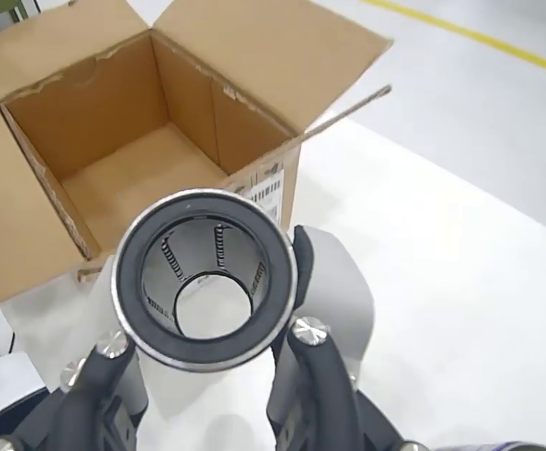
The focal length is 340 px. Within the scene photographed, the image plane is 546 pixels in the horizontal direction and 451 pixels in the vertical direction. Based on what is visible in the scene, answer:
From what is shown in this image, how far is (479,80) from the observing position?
178.7 cm

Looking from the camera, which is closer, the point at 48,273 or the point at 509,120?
the point at 48,273

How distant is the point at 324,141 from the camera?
591 millimetres

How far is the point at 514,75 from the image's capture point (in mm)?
1827

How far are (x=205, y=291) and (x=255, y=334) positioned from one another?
0.35 meters

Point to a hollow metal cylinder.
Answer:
[205, 277]

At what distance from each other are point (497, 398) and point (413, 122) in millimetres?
1433

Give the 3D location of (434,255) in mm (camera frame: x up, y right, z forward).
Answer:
(-39, 204, 466)

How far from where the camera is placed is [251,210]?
0.10 m

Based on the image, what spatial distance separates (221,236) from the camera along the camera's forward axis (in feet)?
0.37

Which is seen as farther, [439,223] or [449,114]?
[449,114]

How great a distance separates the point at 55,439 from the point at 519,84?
223.4cm

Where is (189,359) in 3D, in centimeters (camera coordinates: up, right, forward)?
(-3.4, -2.2, 8.3)

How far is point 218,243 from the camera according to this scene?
11.8cm

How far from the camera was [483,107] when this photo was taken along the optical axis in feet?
5.50

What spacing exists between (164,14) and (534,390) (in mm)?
635

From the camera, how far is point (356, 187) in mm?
534

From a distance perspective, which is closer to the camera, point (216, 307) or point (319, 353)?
point (319, 353)
